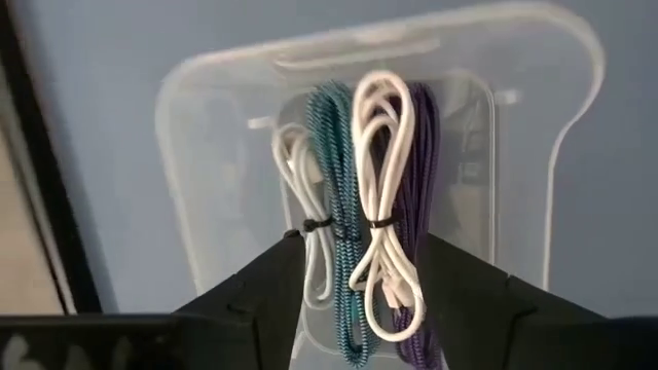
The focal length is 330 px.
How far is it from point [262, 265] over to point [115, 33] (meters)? 0.203 m
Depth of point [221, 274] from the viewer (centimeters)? 23.1 cm
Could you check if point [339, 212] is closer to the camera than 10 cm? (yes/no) no
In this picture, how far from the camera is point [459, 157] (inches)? 7.0 in
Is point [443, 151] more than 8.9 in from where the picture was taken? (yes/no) no
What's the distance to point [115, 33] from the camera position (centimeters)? 20.1 cm
